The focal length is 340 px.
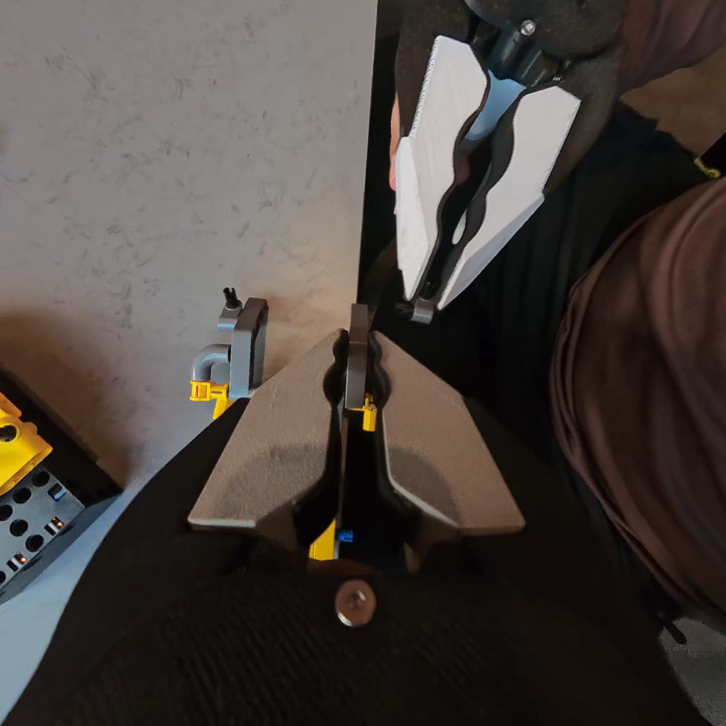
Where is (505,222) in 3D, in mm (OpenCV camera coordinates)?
(58, -57, 140)

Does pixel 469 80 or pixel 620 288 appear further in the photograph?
pixel 620 288

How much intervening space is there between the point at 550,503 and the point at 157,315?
6.79 inches

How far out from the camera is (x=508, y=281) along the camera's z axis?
315 millimetres

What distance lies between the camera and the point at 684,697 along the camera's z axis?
0.044m

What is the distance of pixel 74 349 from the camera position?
15.5cm

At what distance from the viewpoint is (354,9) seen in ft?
0.635

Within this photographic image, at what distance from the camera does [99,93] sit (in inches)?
6.76

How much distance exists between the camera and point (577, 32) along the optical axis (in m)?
0.135

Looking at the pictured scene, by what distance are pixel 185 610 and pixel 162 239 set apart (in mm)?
169

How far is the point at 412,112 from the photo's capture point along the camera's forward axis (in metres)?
0.135

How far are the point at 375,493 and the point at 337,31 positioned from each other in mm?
250

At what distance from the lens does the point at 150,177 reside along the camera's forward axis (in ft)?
0.556

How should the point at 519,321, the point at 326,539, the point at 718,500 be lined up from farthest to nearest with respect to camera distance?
1. the point at 519,321
2. the point at 718,500
3. the point at 326,539

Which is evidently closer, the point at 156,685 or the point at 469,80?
the point at 156,685

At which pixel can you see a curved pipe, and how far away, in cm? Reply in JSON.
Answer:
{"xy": [206, 361], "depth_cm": 14.0}

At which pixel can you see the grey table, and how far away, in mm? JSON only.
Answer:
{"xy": [174, 158], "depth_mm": 172}

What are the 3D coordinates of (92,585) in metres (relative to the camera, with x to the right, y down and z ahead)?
(-0.044, 0.036, 0.054)

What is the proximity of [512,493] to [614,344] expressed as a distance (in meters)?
0.232
